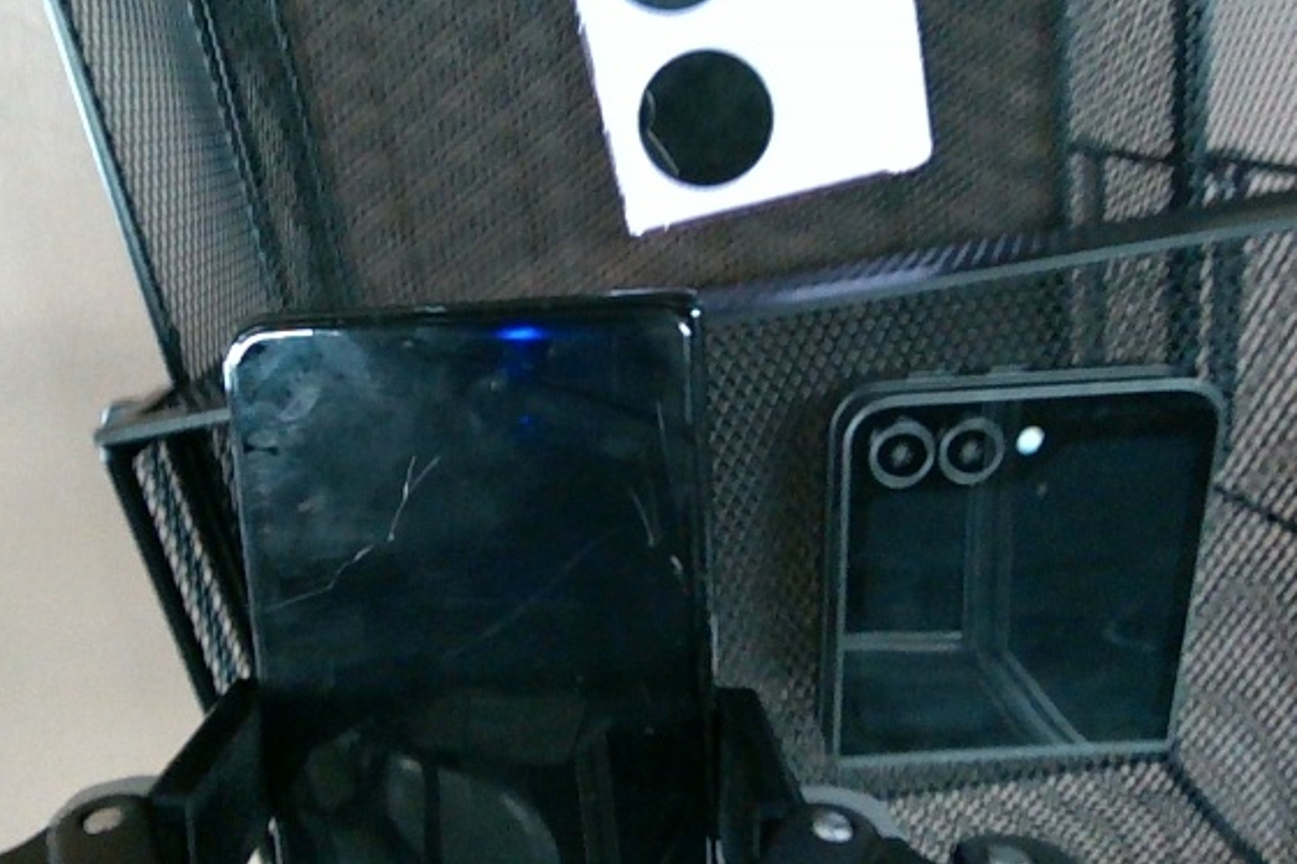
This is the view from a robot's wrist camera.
- Would you mind estimating how wide the folded black phone at (1020, 566) is?
Options: 0.026 meters | 0.044 meters | 0.074 meters
- 0.074 meters
- In the actual world, the long black phone at (469, 603) is how far from the folded black phone at (1020, 566)?
Options: 0.116 meters | 0.082 meters
- 0.116 meters
